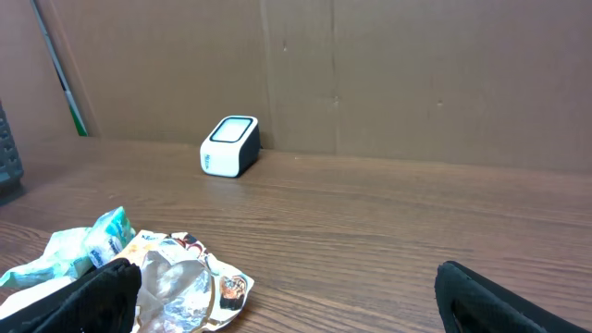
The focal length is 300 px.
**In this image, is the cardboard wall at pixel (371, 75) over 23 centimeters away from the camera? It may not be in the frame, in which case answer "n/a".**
yep

